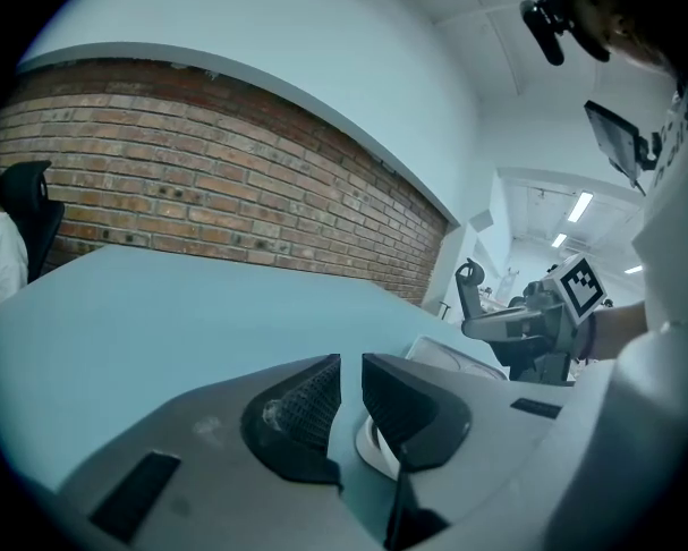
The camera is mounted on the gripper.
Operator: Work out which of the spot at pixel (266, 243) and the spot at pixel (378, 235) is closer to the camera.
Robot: The spot at pixel (266, 243) is the nearer one.
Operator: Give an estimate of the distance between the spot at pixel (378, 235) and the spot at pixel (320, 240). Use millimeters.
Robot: Around 379 millimeters, point to point.
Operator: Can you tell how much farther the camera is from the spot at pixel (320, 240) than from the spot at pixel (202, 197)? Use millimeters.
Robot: 322 millimeters, approximately.
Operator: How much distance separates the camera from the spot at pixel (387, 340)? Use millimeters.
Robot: 375 millimeters or so.
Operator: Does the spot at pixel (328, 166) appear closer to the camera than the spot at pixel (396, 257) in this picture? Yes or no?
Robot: yes
